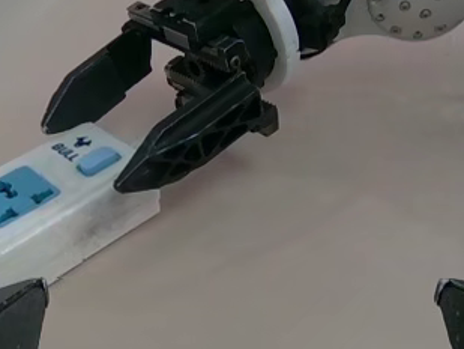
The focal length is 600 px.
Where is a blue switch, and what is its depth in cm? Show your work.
Position in the image: (102, 157)
Opposite edges: (79, 171), (114, 151)
Apparent size = sqrt((114 - 79)**2 + (171 - 151)**2) = 40 px
Physical size ~ 2.0 cm
Depth = focal length * physical size / apparent size = 600 * 2.0 / 40 = 30.0 cm
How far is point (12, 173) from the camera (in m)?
0.28
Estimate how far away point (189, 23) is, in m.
0.27
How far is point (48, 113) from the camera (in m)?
0.31
